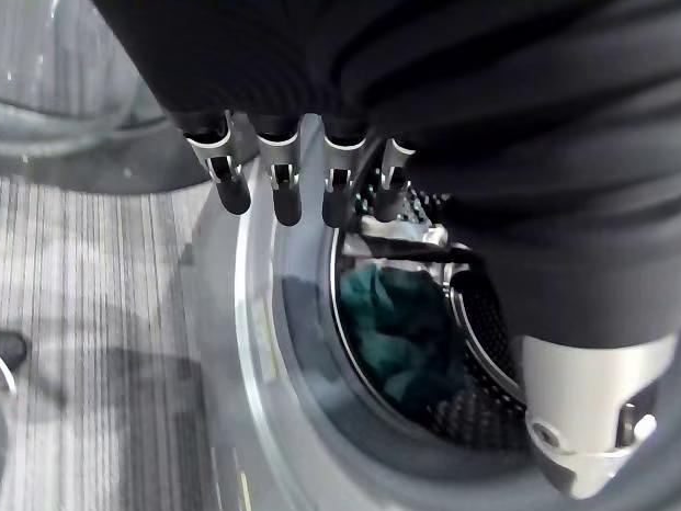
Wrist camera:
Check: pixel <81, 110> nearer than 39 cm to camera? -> yes
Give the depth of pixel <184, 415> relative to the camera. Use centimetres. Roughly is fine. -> 51
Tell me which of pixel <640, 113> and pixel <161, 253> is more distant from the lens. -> pixel <161, 253>
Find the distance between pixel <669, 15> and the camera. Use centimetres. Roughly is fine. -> 4
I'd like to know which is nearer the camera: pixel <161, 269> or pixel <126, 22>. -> pixel <126, 22>
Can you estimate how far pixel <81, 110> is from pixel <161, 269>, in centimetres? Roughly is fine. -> 36
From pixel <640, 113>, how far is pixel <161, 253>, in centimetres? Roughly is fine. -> 67
